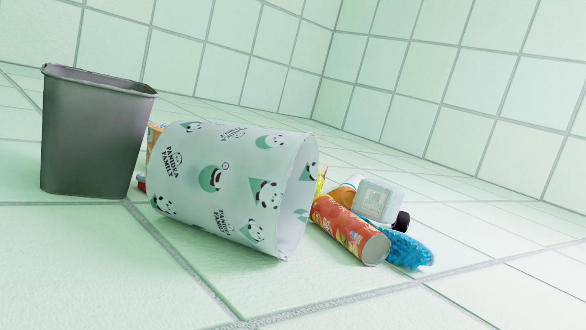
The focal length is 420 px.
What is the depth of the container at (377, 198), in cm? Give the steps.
Edges: (355, 193), (399, 209)
Physical size across the view ~ 10.6 cm
Size in pixels = sqrt((399 - 355)**2 + (209 - 193)**2) = 47 px
Distance = focal length * physical size / size in pixels = 420 * 10.6 / 47 = 94.7 cm
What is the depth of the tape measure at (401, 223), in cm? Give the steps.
Edges: (405, 211), (398, 231)
Physical size across the view ~ 5.3 cm
Size in pixels = sqrt((405 - 398)**2 + (231 - 211)**2) = 21 px
Distance = focal length * physical size / size in pixels = 420 * 5.3 / 21 = 106.0 cm
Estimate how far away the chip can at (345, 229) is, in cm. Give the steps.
Edges: (312, 204), (386, 257)
Physical size across the view ~ 19.2 cm
Size in pixels = sqrt((386 - 312)**2 + (257 - 204)**2) = 91 px
Distance = focal length * physical size / size in pixels = 420 * 19.2 / 91 = 88.6 cm
